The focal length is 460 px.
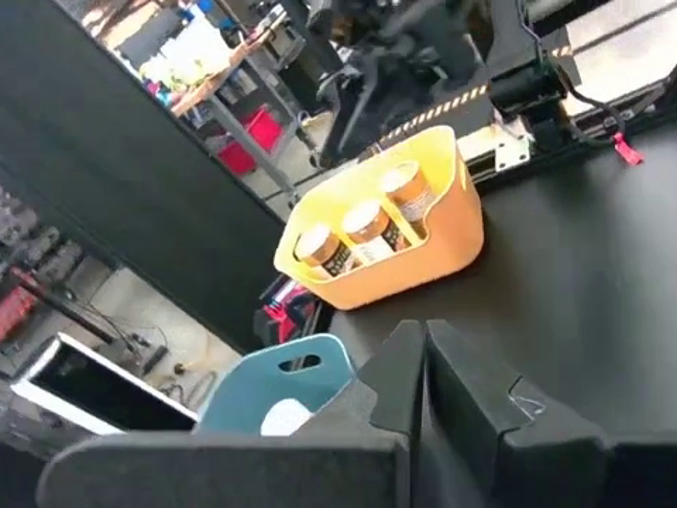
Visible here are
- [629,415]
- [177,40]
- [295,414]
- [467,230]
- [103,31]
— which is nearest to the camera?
[629,415]

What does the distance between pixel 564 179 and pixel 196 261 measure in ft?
4.96

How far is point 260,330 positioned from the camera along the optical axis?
174.1cm

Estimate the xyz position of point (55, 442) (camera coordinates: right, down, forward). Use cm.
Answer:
(-158.4, 106.1, 269.8)

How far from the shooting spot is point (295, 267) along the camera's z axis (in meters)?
0.64

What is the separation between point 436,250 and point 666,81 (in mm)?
343

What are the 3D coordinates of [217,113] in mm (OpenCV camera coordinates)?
(-822, -967, 3239)

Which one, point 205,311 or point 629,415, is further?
point 205,311

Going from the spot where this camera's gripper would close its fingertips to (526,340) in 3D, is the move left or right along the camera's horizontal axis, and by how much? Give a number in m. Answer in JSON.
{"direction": "right", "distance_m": 0.171}

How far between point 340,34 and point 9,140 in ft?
4.88

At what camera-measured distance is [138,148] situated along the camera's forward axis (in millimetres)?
1751

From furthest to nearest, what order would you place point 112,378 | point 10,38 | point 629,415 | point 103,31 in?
point 103,31, point 10,38, point 112,378, point 629,415

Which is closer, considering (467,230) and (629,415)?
(629,415)

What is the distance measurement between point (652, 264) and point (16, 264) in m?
3.64

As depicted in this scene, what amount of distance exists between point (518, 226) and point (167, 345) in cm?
311.3

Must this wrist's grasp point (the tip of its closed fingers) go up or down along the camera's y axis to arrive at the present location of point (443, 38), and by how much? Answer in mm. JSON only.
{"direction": "up", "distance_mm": 171}

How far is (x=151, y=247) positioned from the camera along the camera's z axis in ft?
5.62

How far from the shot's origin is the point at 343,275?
0.60 m

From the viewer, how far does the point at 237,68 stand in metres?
3.69

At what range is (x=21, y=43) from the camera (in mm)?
1536

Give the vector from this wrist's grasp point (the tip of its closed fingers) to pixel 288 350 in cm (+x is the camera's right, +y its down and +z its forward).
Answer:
(-7.3, 8.4, 38.9)

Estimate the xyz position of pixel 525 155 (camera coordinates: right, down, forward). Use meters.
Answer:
(0.265, -0.139, 0.625)

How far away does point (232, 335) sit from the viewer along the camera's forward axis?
187.1cm

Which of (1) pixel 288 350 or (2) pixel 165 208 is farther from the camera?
(2) pixel 165 208

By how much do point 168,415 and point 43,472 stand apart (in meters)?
1.31

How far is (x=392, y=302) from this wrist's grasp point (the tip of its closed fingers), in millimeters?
520

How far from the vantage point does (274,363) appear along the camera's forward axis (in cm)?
51.2
